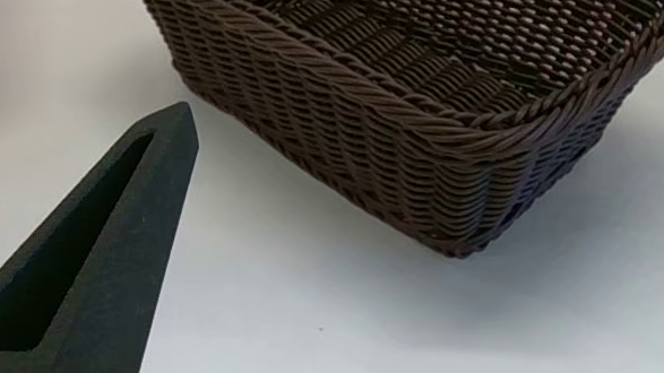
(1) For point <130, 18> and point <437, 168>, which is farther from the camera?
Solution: point <130, 18>
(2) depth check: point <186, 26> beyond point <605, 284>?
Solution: yep
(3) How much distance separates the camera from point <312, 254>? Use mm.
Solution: 360 mm
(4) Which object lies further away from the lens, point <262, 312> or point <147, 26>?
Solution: point <147, 26>
